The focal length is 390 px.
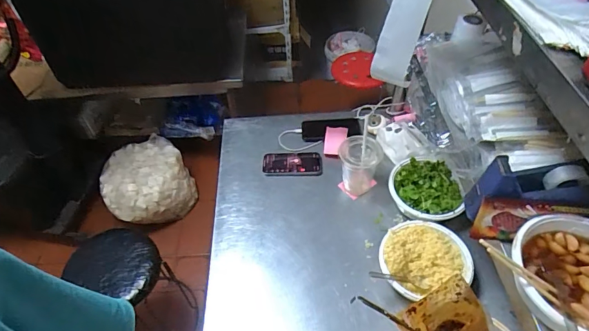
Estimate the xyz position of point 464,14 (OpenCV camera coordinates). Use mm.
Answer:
(364, -322, 845)

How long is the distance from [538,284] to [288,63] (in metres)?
2.271

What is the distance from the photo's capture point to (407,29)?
72.4cm

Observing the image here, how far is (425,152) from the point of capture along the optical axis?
94.9cm

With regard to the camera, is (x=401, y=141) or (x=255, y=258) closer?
(x=255, y=258)

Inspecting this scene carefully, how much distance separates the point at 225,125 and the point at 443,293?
2.359 feet

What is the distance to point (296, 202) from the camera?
936 mm

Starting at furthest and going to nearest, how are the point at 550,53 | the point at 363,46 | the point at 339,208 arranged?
1. the point at 363,46
2. the point at 339,208
3. the point at 550,53

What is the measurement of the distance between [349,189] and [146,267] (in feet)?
2.224

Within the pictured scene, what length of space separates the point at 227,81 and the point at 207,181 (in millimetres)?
583

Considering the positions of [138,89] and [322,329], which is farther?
[138,89]

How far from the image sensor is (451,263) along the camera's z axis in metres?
0.772

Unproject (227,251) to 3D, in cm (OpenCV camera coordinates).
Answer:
(-14.5, 18.5, 85.1)

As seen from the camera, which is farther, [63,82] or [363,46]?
[363,46]

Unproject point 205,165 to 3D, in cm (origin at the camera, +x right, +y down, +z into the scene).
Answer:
(-44.1, 0.2, 196.4)

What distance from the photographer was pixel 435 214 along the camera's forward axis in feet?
2.749

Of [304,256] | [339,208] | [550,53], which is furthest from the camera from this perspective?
[339,208]

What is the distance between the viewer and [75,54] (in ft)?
4.888

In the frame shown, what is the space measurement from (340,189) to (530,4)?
1.842 ft

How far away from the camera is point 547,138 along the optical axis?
694mm

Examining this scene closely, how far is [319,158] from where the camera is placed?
1003 millimetres

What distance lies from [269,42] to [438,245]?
187.3 centimetres

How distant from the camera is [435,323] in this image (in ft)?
2.230
